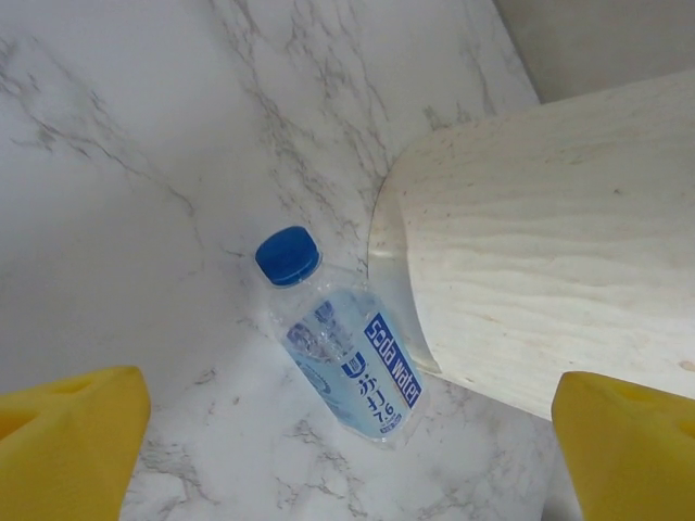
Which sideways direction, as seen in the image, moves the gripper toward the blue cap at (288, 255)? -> left
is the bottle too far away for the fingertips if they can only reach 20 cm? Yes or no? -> no
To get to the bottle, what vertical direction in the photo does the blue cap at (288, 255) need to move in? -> down
